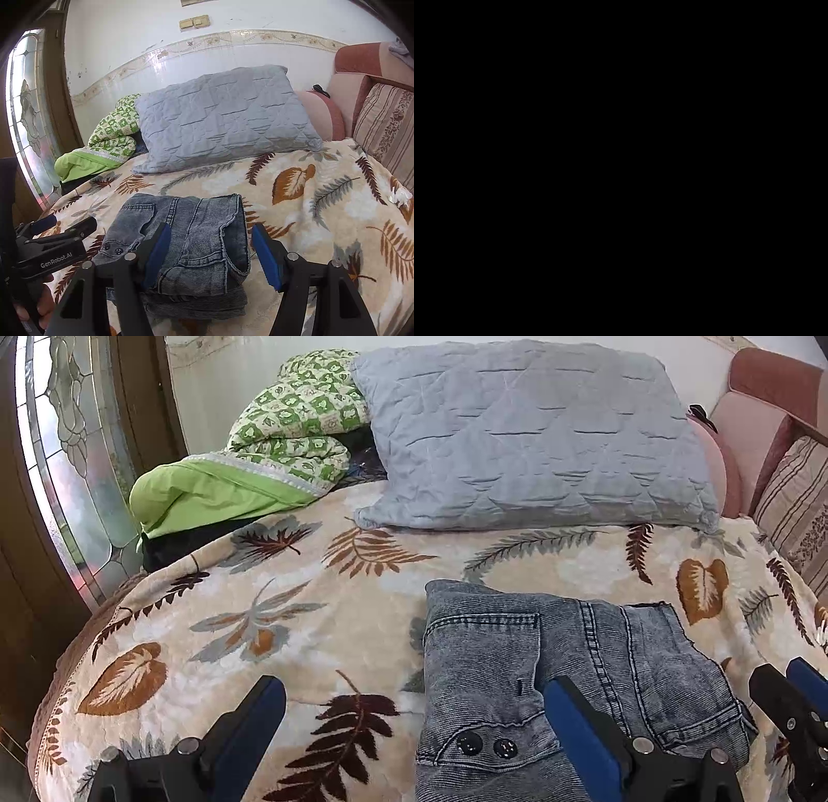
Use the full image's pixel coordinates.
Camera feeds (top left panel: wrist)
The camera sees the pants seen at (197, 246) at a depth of 18.0cm.
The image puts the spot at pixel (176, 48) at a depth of 65.9cm.
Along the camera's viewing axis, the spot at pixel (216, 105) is 48.4cm out.
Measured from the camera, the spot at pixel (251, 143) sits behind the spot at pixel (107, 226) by 13.8cm.
